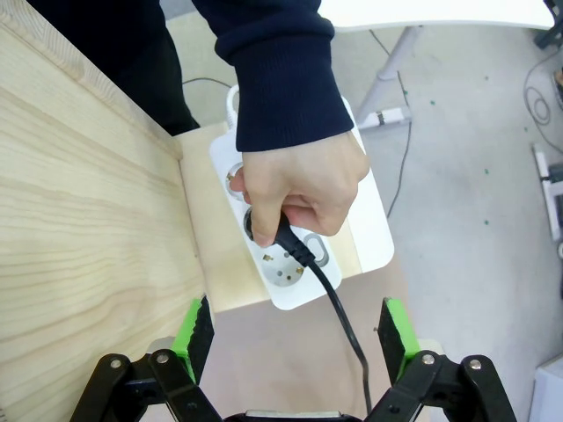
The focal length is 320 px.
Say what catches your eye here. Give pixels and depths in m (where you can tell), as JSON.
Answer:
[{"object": "dark blue sleeve", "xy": [277, 66], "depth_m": 0.162}, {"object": "power strip", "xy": [290, 265]}, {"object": "thin black cable", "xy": [339, 308]}]

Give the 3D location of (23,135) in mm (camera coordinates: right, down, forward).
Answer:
(-104, -33, 95)

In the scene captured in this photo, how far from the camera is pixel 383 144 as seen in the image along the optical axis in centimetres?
134.2

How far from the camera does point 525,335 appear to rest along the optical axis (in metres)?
1.250

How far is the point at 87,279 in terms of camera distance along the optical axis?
0.411 ft

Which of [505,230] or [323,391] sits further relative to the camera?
[505,230]

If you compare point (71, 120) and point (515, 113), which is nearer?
point (71, 120)

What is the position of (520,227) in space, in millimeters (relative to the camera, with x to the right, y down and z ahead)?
(1204, 47, 1296)

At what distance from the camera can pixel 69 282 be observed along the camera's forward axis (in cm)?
11.1

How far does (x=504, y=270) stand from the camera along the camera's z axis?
1280 mm

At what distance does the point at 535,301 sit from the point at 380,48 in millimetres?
1544

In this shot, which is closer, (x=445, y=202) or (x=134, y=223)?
(x=134, y=223)

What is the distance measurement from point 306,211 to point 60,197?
0.153 metres

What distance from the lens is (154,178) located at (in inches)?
9.75

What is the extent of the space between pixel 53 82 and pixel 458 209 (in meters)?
1.505

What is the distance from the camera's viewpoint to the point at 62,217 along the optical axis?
117mm

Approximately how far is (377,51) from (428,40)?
1.094ft

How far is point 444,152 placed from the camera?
1.332m
